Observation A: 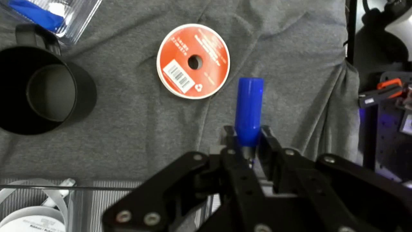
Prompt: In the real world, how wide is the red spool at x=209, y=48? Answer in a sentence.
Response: I'd say 10.1 centimeters.

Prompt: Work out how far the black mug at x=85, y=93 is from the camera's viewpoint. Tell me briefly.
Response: Looks like 26.4 centimeters.

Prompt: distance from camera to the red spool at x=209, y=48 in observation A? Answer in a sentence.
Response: The depth is 32.4 centimeters.

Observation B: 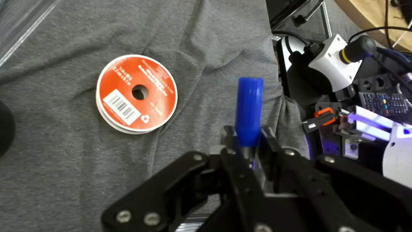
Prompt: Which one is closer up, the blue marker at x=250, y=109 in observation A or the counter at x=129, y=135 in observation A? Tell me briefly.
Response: Looks like the blue marker.

